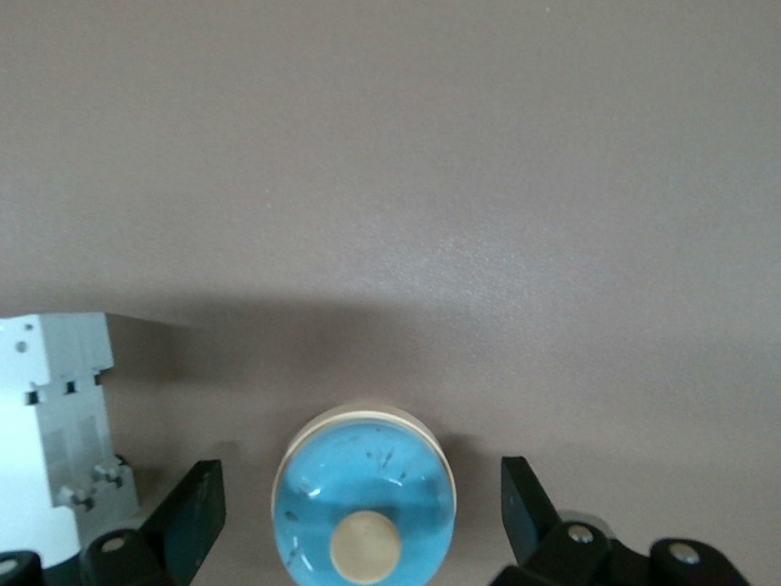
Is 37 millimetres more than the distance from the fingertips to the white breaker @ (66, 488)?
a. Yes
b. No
b
